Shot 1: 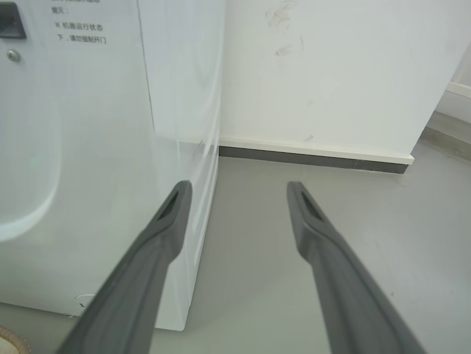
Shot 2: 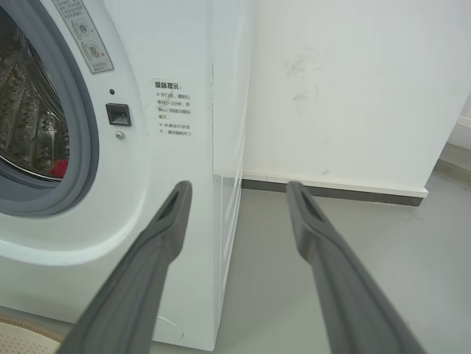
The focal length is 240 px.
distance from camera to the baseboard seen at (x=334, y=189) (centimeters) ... 93.0
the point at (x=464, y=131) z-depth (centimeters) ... 123.1
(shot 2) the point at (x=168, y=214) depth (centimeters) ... 9.3
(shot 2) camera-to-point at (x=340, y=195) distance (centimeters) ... 94.2
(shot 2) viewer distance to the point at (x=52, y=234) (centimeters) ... 37.1
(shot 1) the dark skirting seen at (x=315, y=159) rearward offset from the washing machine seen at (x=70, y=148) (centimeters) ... 69.7
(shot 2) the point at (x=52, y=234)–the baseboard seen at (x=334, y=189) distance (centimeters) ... 87.3
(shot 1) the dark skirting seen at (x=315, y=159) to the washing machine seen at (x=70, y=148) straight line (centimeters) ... 81.8
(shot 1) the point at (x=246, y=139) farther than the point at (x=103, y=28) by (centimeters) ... 73.8
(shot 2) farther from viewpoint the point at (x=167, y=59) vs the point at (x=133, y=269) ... point at (x=167, y=59)
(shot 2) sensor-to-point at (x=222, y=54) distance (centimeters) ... 22.8
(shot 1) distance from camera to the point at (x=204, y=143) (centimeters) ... 43.3
